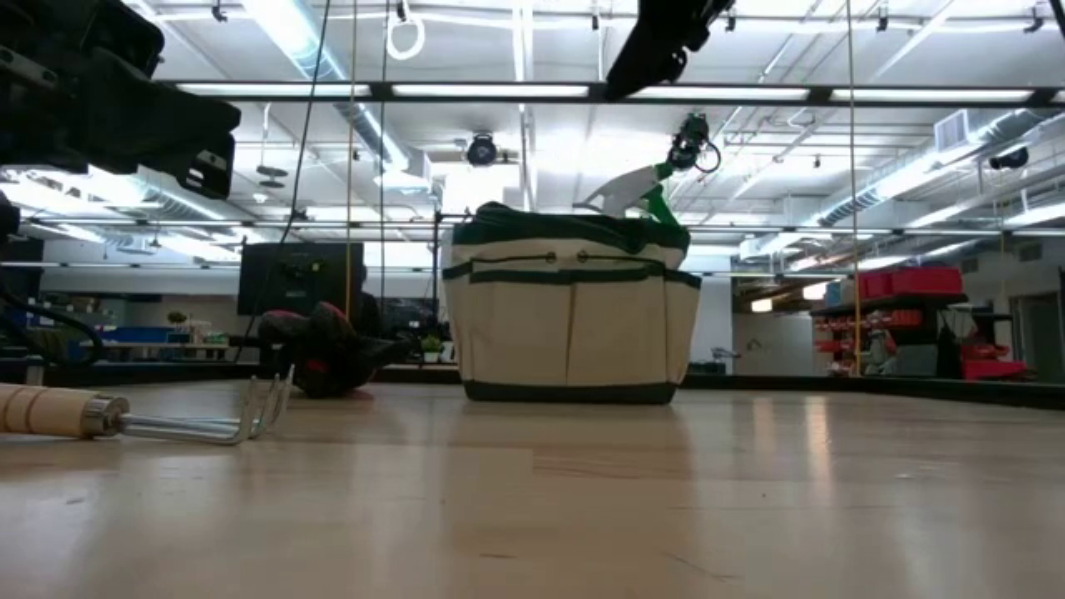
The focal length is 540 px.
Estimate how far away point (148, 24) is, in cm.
37.7
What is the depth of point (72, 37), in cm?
33.9
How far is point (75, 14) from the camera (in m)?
0.340
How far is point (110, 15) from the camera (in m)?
0.356
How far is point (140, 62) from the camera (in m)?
0.384
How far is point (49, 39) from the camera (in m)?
0.338
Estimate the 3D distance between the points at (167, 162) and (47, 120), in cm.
6.4
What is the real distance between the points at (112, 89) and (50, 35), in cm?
5.7
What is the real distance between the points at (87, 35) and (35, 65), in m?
0.035
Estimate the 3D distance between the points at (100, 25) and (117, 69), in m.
0.053
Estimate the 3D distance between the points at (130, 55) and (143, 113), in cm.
7.9
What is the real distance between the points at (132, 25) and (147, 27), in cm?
1.2
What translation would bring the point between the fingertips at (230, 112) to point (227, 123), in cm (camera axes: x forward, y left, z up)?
0.3, 0.4, -0.7
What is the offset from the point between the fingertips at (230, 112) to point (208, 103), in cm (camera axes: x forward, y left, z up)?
-0.7, 1.0, 0.3
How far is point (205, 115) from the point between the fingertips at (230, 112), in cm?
1.4
